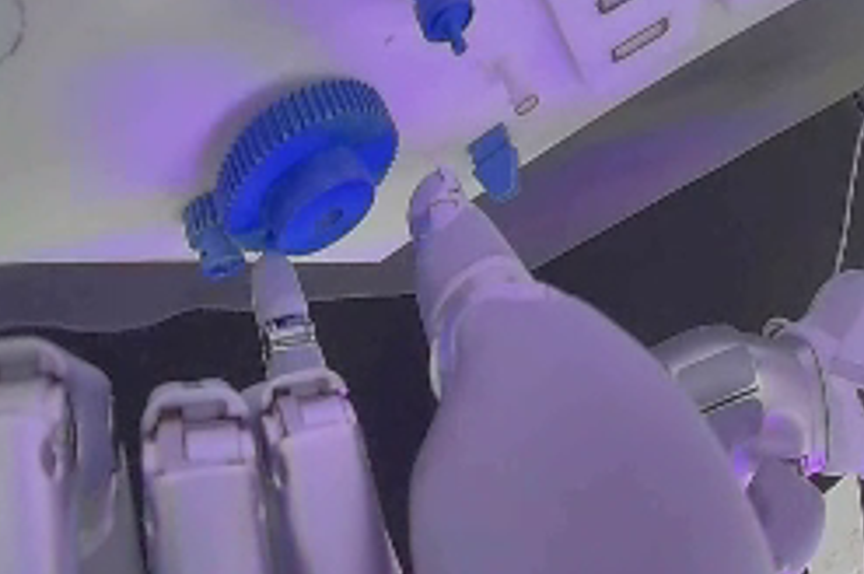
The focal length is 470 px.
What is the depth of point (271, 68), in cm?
11.4
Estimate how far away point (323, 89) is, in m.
0.127
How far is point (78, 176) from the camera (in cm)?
11.1
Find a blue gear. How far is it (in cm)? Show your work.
Pixel: (309, 162)
Edges: (239, 134), (371, 199)
Apparent span = √((371 - 239)² + (199 - 134)²) = 147 px
Physical span ≈ 4.3 cm
Distance from the camera = focal length · physical span / apparent span = 470 · 4.3 / 147 = 13.7 cm
